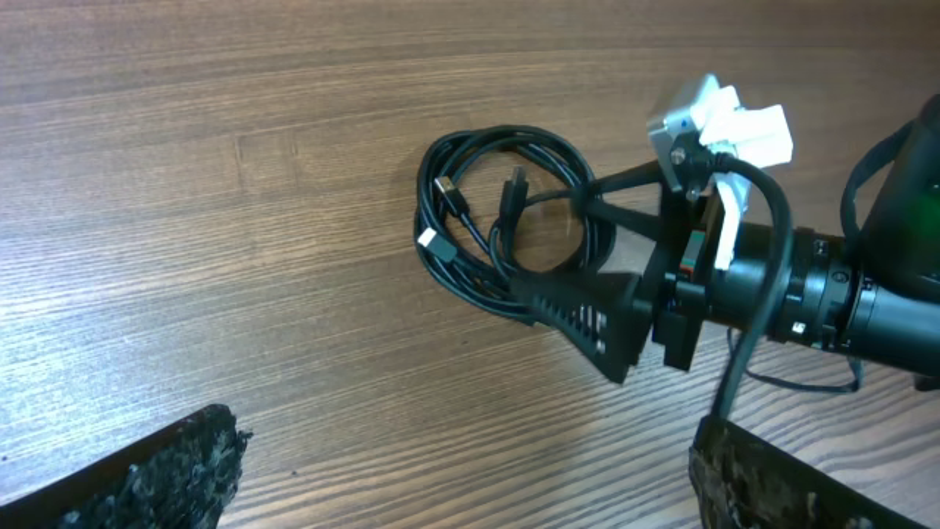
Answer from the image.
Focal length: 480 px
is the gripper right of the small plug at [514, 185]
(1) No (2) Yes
1
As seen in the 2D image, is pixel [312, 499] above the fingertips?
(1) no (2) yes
1
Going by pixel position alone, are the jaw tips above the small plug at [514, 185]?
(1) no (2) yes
1
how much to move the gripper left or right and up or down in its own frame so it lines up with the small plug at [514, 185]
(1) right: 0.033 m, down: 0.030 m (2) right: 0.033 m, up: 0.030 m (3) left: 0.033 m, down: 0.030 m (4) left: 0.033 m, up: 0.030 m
1
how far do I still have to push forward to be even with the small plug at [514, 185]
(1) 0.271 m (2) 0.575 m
1
